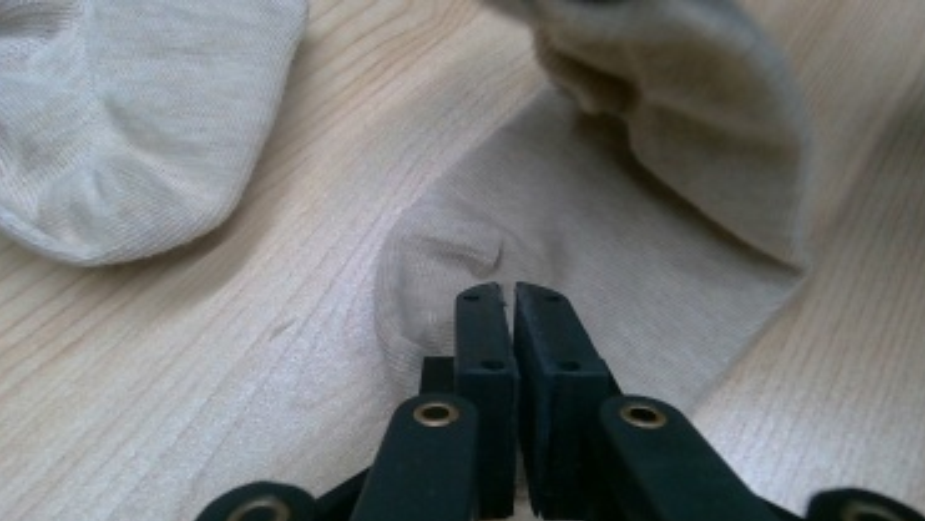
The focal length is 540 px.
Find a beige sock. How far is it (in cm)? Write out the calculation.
Pixel: (627, 205)
Endpoints: (417, 204), (801, 204)
Size in the image = 801 - 417 = 384 px
Physical size ≈ 9.1 cm
Depth = focal length * physical size / size in the image = 540 * 9.1 / 384 = 12.8 cm
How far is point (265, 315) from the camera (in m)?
0.120
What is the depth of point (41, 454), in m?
0.105
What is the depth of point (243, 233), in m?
0.129
